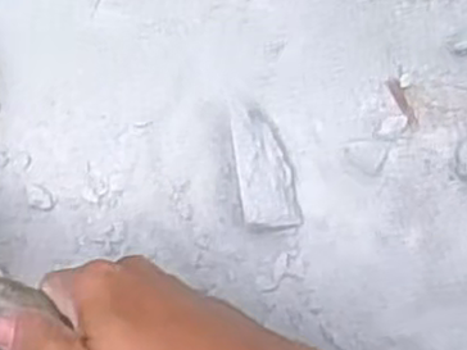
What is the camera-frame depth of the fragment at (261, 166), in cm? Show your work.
Edge pixels: (251, 106), (274, 229)
Actual size across the line of sight: about 7.8 cm
Apparent size = sqrt((274 - 251)^2 + (229 - 106)^2) = 125 px
Focal length: about 900 px
Distance from the camera = focal length * actual size / apparent size = 900 * 7.8 / 125 = 56.2 cm
